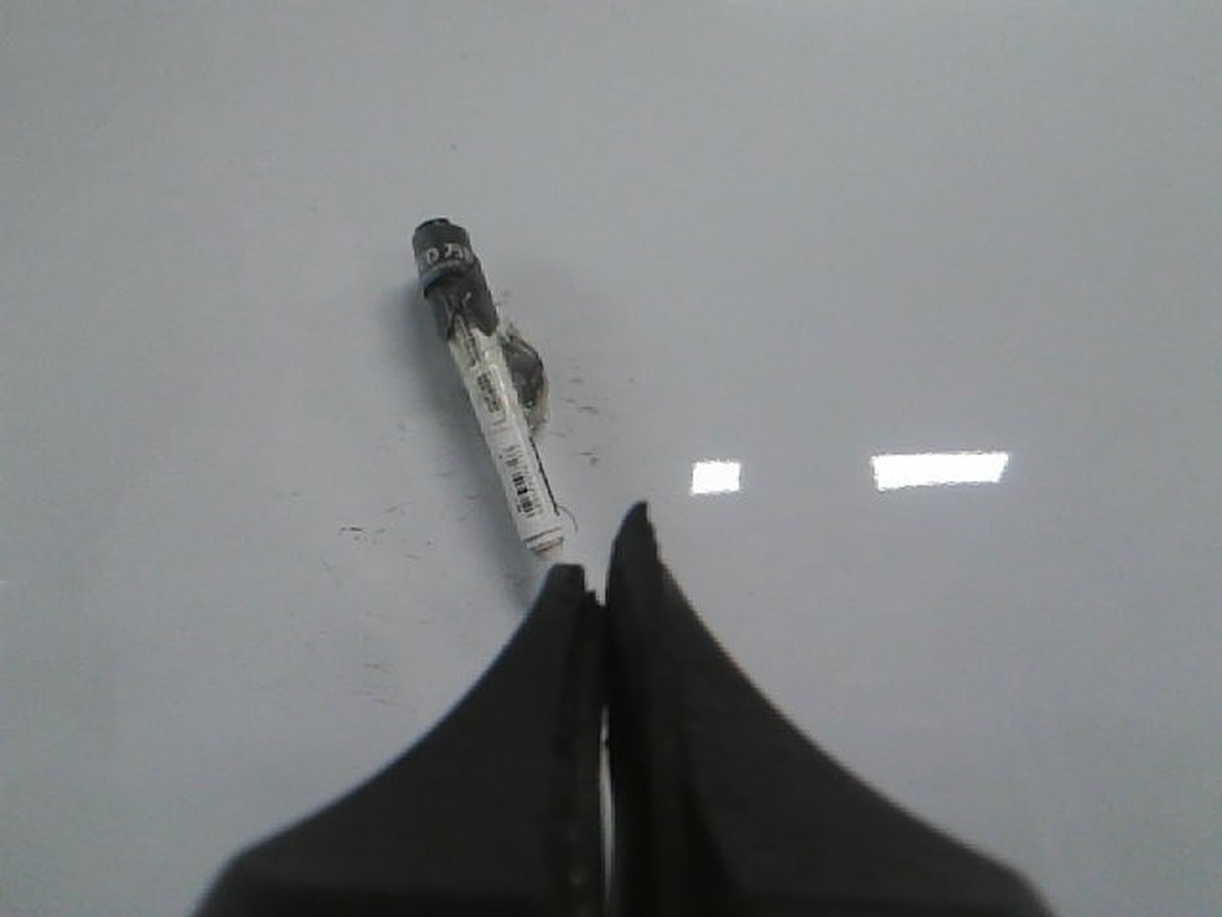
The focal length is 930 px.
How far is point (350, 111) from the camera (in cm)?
35.2
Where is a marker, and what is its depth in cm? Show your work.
Location: (451, 276)
Endpoints: (439, 221), (562, 532)
Size in the image = √((562 − 439)² + (532 − 221)²) = 334 px
Physical size ≈ 11.2 cm
Depth = focal length × physical size ÷ size in the image = 930 × 11.2 ÷ 334 = 31.2 cm
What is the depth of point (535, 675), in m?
0.093
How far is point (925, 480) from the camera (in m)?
0.330
